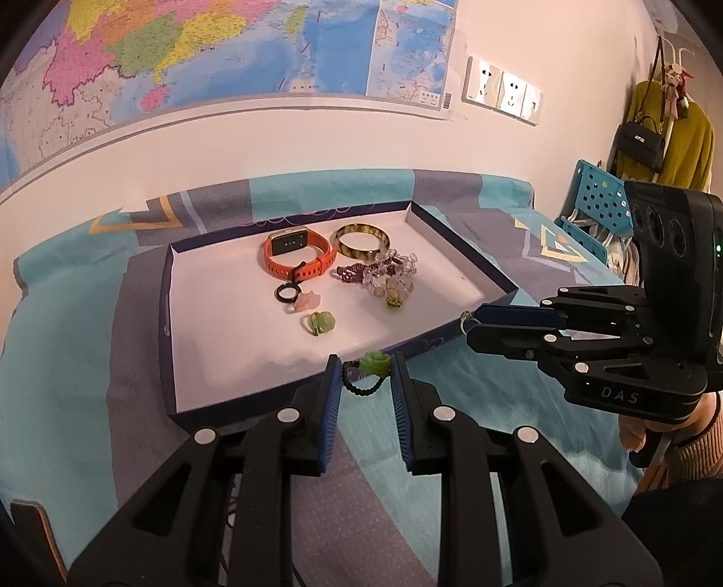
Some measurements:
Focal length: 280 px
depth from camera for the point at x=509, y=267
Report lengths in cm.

32 cm

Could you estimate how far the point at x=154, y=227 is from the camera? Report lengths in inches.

11 in

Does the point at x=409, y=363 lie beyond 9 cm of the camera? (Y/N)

Y

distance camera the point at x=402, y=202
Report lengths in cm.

34 cm

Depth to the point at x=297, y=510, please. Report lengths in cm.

12 cm

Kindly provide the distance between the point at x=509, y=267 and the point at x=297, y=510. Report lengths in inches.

13 in

